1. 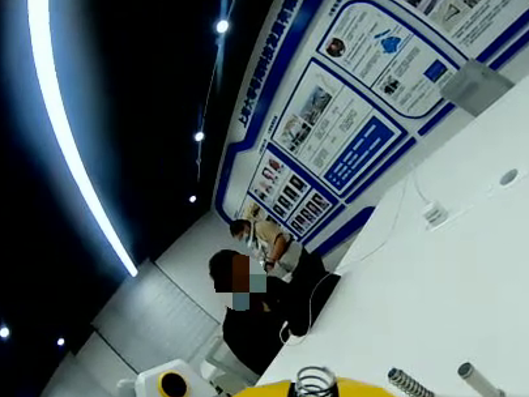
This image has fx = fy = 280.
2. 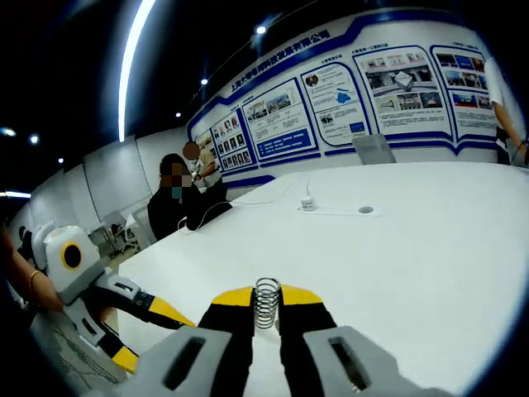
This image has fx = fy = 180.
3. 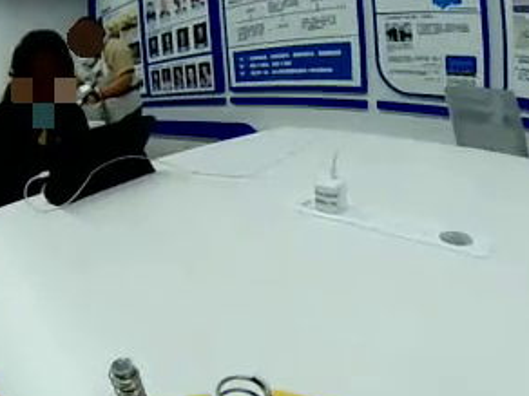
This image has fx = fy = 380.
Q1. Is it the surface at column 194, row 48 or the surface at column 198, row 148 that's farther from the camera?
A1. The surface at column 194, row 48.

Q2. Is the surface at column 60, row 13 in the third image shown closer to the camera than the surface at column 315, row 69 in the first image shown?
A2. No.

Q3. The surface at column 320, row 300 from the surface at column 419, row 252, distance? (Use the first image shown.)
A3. Approximately 38.2 cm.

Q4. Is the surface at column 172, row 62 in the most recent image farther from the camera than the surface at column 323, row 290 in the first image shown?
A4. Yes.

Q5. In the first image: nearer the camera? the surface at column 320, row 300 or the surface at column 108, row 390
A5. The surface at column 320, row 300.

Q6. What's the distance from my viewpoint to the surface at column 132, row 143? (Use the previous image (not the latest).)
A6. Approximately 334.8 cm.

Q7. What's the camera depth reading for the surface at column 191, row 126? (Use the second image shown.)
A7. Approximately 401.7 cm.

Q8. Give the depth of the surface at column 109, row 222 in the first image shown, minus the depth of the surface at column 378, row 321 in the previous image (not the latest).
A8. 253.8 cm.

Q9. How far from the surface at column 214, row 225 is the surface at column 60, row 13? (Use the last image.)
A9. Approximately 487.3 cm.

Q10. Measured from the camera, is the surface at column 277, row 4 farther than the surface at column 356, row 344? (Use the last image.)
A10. Yes.

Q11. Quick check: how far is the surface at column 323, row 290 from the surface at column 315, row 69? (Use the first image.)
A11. Approximately 212.6 cm.

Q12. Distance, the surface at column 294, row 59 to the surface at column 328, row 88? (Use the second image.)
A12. Approximately 64.8 cm.

